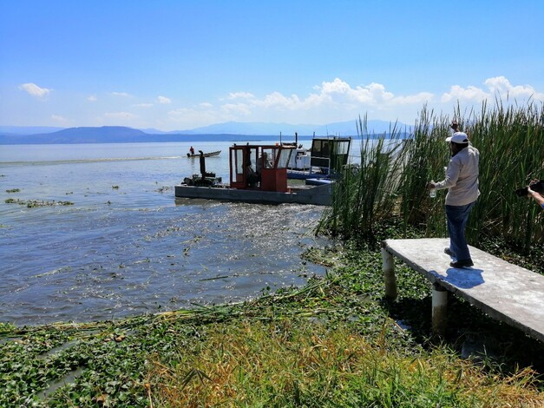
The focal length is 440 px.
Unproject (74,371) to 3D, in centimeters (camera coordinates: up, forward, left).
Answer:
(-179, 470, 212)

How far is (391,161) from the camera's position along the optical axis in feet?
33.5

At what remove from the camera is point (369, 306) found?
19.8ft

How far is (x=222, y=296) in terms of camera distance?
738 centimetres

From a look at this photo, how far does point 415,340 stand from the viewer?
16.2 ft

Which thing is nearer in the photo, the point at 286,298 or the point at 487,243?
the point at 286,298

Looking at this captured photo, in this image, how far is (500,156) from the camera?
7.68 m

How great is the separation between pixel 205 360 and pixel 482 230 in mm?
6181

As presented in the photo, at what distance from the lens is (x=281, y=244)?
11219 mm

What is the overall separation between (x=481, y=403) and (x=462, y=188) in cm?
275

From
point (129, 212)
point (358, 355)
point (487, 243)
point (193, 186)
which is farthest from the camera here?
point (193, 186)

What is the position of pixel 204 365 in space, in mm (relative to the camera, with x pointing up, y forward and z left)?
(-1438, 3912, 605)

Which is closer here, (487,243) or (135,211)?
(487,243)

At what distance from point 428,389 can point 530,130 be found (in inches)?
253

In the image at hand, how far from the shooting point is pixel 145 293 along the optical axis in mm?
7629

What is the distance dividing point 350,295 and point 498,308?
269 centimetres

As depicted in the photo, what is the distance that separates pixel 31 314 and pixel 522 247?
837 centimetres

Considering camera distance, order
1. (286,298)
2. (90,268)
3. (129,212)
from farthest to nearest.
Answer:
(129,212), (90,268), (286,298)

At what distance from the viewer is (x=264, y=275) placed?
8.53 metres

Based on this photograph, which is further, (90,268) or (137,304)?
(90,268)

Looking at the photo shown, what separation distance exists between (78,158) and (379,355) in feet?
250

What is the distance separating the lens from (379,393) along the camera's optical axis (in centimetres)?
304

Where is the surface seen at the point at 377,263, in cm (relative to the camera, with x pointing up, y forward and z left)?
(-111, 820, -198)
